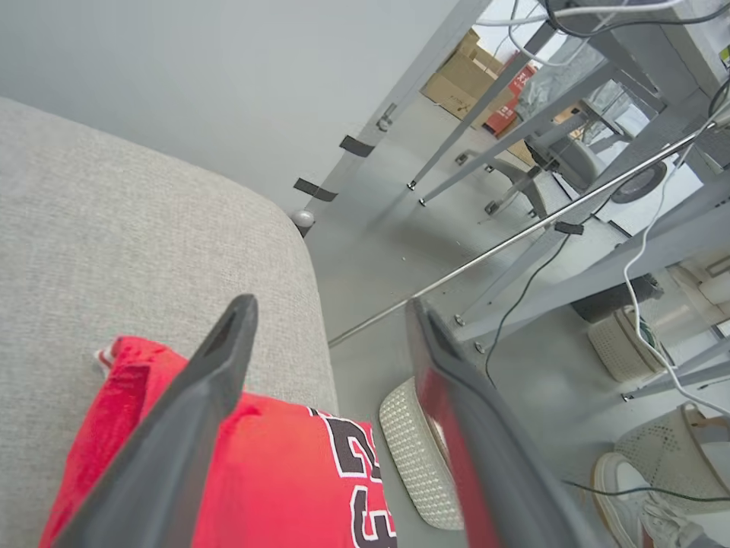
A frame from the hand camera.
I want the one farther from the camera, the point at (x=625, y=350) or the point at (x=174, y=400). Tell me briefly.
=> Probably the point at (x=625, y=350).
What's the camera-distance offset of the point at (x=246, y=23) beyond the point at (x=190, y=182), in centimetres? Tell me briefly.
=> I'd say 5.6 cm.
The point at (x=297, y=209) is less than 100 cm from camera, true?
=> Yes
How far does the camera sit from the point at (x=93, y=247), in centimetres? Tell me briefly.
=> About 21.8 cm from the camera.
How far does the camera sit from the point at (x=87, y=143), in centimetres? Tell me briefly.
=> 26.6 cm, roughly.
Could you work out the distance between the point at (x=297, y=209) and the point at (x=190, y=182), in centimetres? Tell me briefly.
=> Straight line: 28.3 cm.
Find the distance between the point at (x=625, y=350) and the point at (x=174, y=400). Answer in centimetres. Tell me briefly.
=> Looks like 199.2 cm.
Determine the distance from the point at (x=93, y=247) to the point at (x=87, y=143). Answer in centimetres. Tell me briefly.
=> It's about 10.8 cm.
